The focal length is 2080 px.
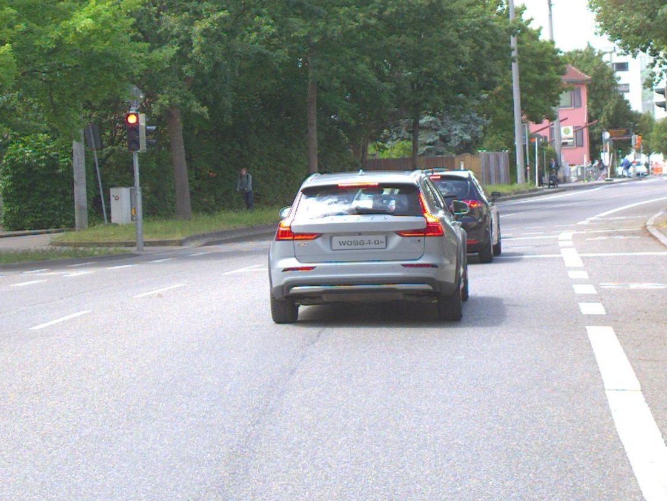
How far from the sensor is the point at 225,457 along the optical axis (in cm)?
1082

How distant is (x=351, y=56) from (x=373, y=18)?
1450 mm

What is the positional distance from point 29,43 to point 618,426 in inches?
1415

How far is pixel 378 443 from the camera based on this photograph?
11510 mm

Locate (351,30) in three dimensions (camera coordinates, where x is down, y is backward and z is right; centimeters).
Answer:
(-682, -6477, 55)

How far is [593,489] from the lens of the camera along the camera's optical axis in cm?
1003

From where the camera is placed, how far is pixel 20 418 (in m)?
12.8

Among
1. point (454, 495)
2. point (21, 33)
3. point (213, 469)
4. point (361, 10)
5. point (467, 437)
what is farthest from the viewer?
point (361, 10)

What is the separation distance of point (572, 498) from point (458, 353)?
291 inches

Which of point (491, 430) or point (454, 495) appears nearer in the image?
point (454, 495)

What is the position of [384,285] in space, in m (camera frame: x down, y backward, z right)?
(0.32, -19.36, 0.48)

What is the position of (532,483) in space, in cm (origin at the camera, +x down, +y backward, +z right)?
(112, -1013, 96)

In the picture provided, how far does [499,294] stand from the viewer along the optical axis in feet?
79.8

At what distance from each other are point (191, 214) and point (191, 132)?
3878 millimetres

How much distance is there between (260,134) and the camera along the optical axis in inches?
2831

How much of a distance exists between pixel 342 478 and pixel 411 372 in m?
5.22

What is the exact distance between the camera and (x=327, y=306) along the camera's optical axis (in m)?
20.3

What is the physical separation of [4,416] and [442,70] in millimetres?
63821

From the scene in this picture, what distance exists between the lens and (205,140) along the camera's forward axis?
224 ft

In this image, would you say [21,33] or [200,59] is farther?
[200,59]

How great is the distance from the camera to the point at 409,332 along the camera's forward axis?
19042 millimetres

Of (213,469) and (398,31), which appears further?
(398,31)

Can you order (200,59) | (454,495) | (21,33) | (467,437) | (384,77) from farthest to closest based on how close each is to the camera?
1. (384,77)
2. (200,59)
3. (21,33)
4. (467,437)
5. (454,495)
